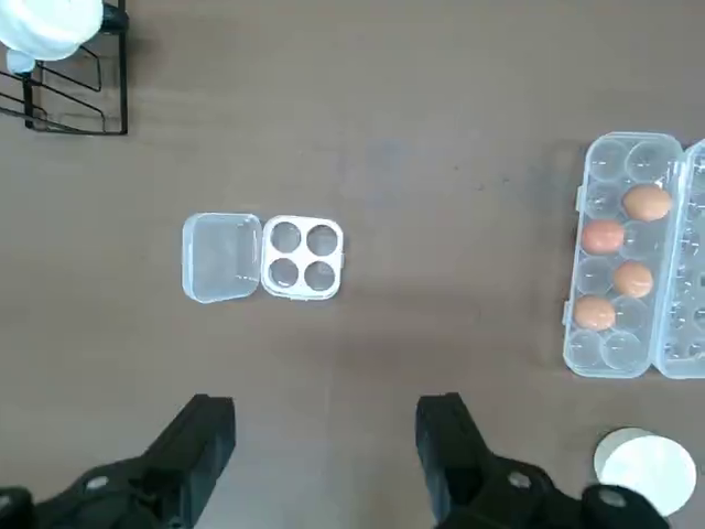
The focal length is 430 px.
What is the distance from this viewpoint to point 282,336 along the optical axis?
1.939 ft

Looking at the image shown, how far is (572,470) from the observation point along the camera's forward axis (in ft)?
1.974

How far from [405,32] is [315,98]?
138 mm

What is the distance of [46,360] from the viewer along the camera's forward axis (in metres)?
0.611

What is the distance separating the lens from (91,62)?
1.789ft

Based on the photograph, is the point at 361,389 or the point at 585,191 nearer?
the point at 585,191

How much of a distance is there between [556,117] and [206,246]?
459mm

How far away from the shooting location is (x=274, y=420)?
610 mm

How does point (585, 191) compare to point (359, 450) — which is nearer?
point (585, 191)

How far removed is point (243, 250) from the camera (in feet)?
1.786

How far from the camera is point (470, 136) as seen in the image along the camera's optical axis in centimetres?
54.3

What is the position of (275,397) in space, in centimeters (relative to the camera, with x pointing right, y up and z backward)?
(-11.3, -18.2, -60.4)

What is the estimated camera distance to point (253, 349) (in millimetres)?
596

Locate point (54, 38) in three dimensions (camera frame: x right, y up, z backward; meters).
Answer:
(-0.316, 0.243, -0.444)

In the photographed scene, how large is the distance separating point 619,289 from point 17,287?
31.90 inches

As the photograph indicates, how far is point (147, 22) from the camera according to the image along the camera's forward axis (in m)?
0.538

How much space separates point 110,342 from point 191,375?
0.124 meters

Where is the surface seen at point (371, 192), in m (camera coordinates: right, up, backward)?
(0.021, 0.100, -0.559)

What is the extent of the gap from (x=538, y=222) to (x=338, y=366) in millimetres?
330

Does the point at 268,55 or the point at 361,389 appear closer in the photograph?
the point at 268,55

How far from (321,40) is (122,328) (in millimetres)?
475
